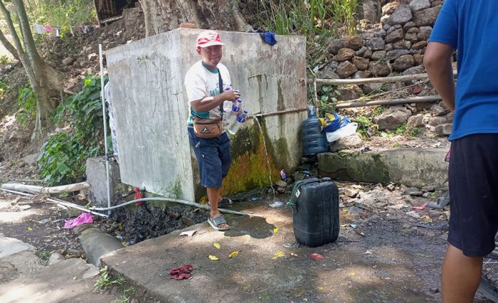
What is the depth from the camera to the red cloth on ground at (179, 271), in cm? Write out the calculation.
Edge pixels: (169, 273), (193, 270)
True span across the view ≈ 18.2 cm
Span in pixels = √((193 − 169)² + (273 − 270)²) = 24 px
Focal length ≈ 380 px
Distance = focal length × true span ÷ span in pixels = 380 × 18.2 ÷ 24 = 288.2 cm
